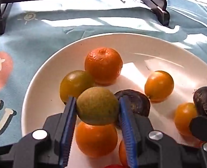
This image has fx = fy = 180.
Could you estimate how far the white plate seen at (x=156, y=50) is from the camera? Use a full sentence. The camera sees the white plate seen at (x=156, y=50) at a depth of 26.9 centimeters.
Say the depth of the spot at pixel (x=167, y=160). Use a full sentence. From where the picture was taken, the spot at pixel (x=167, y=160) is about 6.8 centimeters away.
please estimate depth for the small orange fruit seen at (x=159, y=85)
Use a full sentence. Measured from the camera, the small orange fruit seen at (x=159, y=85) is 20.6 centimeters away.
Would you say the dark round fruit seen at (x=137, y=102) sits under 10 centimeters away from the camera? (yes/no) No
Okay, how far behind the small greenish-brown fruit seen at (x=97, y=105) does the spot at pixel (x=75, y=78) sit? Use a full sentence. Depth-wise, the spot at pixel (x=75, y=78) exceeds the small greenish-brown fruit seen at (x=97, y=105) by 7.0 centimeters.
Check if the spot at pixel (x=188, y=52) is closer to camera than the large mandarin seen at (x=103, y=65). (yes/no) No
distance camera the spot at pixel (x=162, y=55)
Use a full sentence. Relative to the camera, the spot at pixel (x=162, y=55) sits at a depth of 26.8 centimeters.
